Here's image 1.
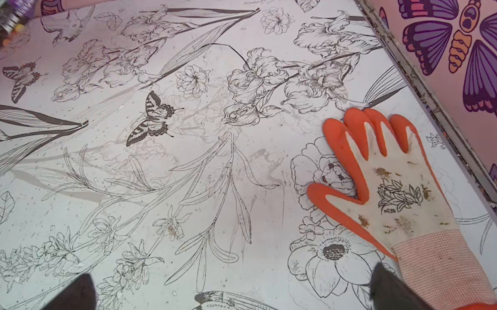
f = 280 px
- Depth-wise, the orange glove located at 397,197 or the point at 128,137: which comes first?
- The orange glove located at 397,197
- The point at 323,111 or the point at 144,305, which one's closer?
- The point at 144,305
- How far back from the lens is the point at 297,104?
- Roughly 0.39 meters
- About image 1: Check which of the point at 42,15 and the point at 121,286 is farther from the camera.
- The point at 42,15
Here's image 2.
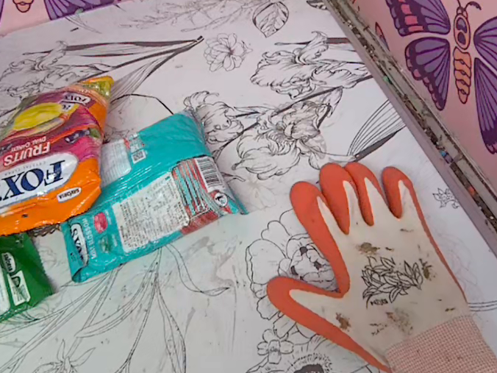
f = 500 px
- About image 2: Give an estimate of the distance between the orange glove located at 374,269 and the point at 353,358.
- Roughly 0.06 meters
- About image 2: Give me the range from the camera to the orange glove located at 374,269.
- Roughly 0.38 meters
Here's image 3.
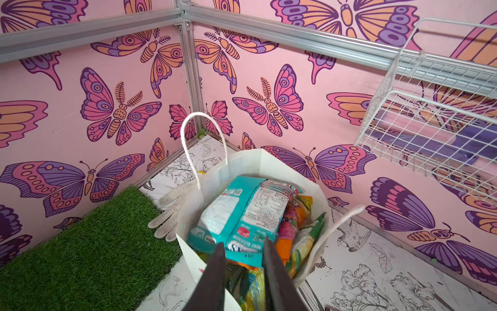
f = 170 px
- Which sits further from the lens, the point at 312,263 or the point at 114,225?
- The point at 114,225
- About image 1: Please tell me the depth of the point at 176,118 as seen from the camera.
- Roughly 0.39 meters
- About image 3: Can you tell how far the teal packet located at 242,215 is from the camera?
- Roughly 0.24 meters
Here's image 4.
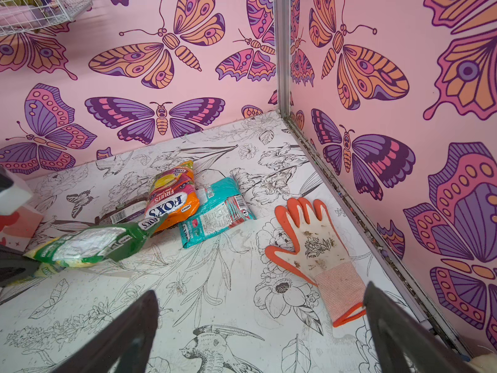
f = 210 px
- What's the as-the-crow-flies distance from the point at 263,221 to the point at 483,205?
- Roughly 0.32 meters
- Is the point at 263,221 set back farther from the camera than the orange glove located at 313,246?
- Yes
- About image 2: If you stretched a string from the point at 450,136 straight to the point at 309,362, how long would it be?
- Roughly 0.29 meters
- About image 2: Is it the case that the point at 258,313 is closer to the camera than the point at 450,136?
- Yes
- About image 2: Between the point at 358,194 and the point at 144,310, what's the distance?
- Roughly 0.19 meters
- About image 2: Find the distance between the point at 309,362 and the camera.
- Roughly 0.37 meters
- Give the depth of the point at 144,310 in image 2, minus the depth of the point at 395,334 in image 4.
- 0.34 meters
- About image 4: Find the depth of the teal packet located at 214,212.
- Roughly 0.44 meters
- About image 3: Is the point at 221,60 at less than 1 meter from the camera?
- Yes
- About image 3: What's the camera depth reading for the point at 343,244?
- Roughly 0.47 meters
